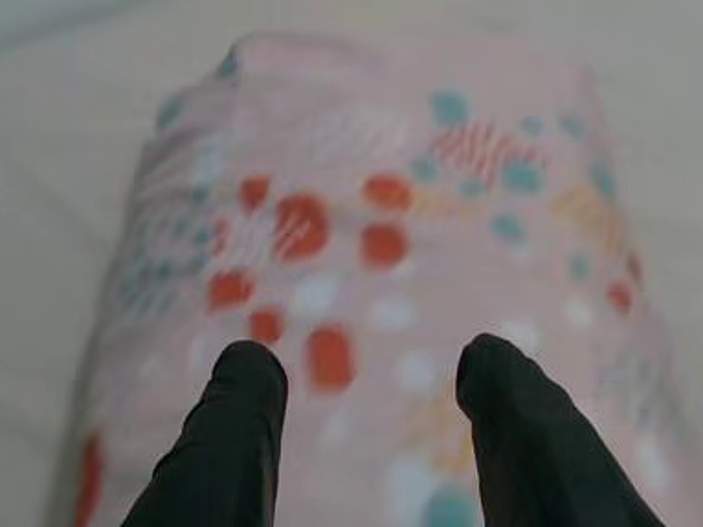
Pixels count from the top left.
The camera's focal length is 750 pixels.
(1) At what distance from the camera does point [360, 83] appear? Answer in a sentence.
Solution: The camera is separated from point [360, 83] by 19.7 inches.
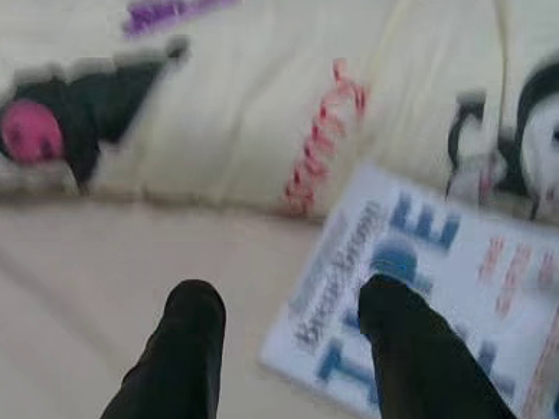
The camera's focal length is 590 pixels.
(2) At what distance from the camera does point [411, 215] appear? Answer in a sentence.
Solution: The camera is separated from point [411, 215] by 14.8 inches.
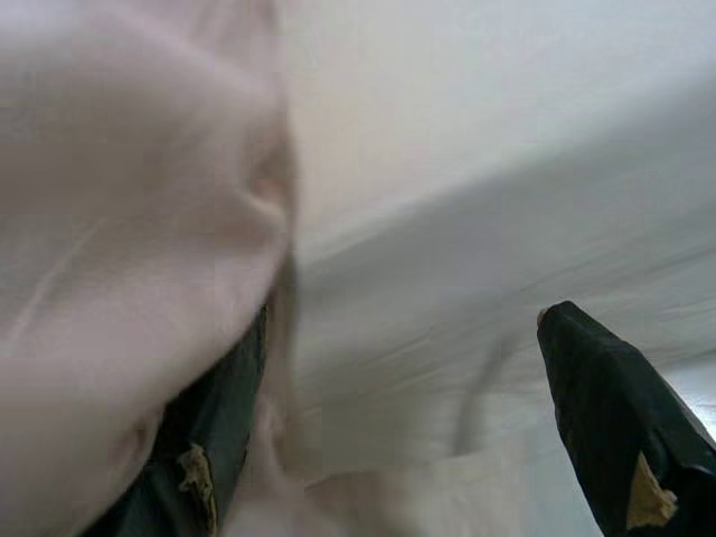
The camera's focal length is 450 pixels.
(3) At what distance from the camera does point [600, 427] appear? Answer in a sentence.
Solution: The camera is separated from point [600, 427] by 3.0 inches.
